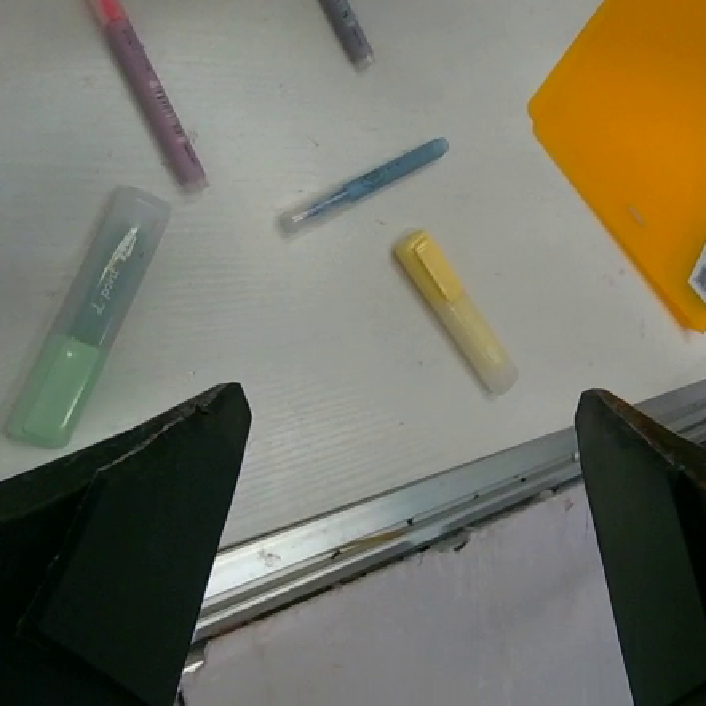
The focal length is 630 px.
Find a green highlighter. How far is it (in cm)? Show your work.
Position in the image: (98, 302)
Edges: (33, 443), (147, 193)
Size in the image = √((147 − 33)² + (443 − 193)²) = 275 px
Real size ≈ 12.0 cm
Depth = focal length × real size / size in the image = 630 × 12.0 / 275 = 27.5 cm
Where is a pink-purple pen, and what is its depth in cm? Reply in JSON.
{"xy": [158, 111], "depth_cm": 29.0}
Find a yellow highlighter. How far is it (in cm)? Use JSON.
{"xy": [417, 249], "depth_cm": 36.3}
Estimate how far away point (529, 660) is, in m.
0.426
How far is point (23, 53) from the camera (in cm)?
26.5
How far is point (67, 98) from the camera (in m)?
0.274
